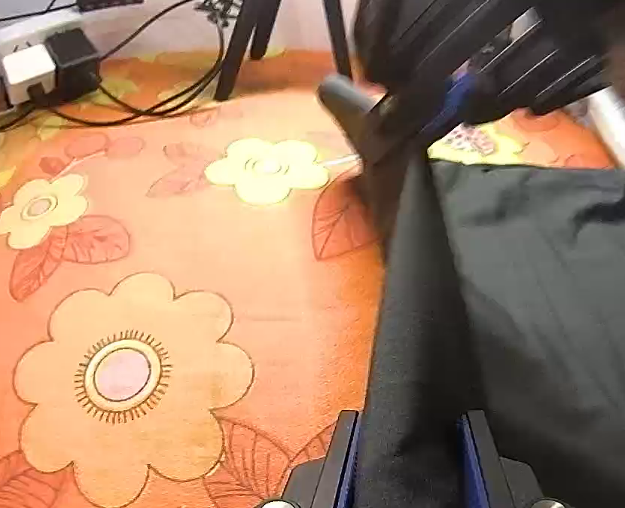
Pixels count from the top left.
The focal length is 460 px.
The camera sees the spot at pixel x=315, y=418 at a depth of 0.158m.
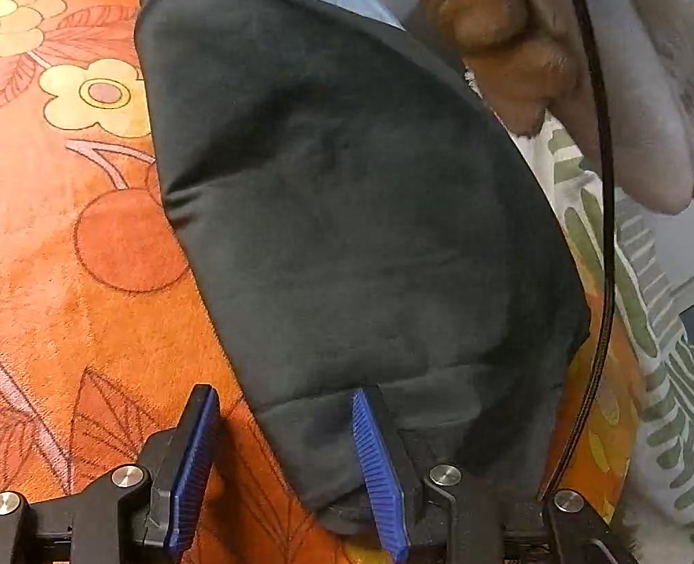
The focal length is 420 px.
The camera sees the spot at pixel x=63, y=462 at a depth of 0.081m.
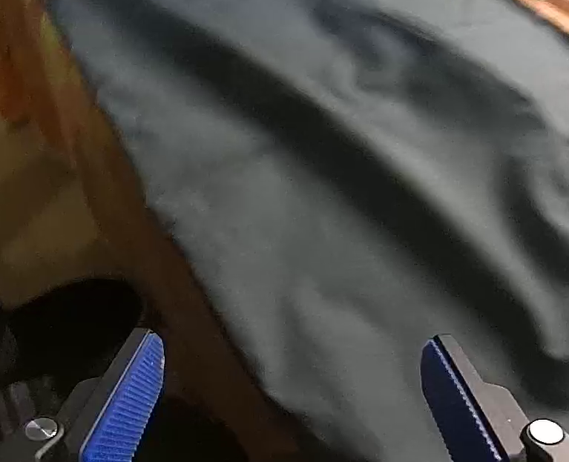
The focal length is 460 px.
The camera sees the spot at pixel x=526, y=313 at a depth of 0.187m.
